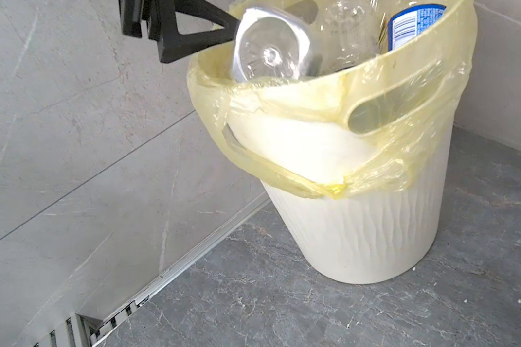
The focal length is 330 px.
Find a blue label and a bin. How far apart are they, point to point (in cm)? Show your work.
Blue label: at (413, 20), depth ~ 29.3 cm
Bin: at (342, 139), depth ~ 26.2 cm
Gap in the image plane ~ 12.8 cm
Depth gap = 29.3 - 26.2 = 3.1 cm
Straight-line distance = sqrt(gap in the image plane**2 + depth gap**2) = sqrt(12.8**2 + 3.1**2) = 13.2 cm
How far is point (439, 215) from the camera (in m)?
0.46
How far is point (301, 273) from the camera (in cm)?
49.6
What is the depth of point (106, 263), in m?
0.57
